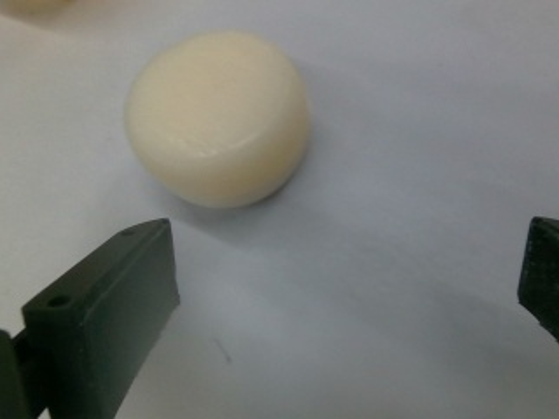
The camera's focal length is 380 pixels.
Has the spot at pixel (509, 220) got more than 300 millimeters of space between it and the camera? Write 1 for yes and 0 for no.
0
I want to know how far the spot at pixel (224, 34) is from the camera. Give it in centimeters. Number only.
14.4
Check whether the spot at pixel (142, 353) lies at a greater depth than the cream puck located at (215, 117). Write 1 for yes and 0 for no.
0
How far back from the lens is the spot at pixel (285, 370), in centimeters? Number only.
13.1
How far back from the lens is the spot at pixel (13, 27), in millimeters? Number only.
229
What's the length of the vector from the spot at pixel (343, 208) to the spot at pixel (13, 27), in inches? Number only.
8.7
